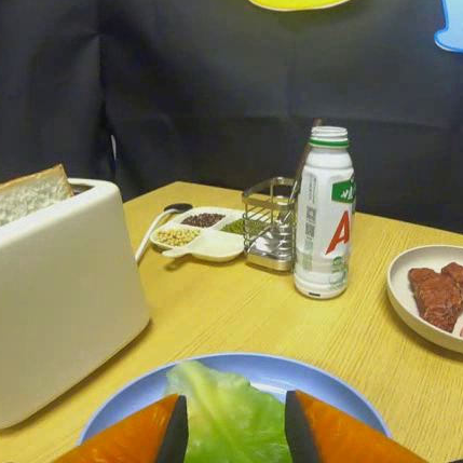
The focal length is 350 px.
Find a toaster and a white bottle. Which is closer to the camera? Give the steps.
Toaster: at (13, 308), depth ≈ 21.5 cm
White bottle: at (325, 210), depth ≈ 34.0 cm
Comparison: 21.5 < 34.0
Answer: toaster
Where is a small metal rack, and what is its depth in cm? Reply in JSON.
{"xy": [267, 223], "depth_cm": 45.0}
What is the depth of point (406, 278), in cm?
39.6
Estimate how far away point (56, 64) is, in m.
0.70
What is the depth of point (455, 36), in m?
0.39
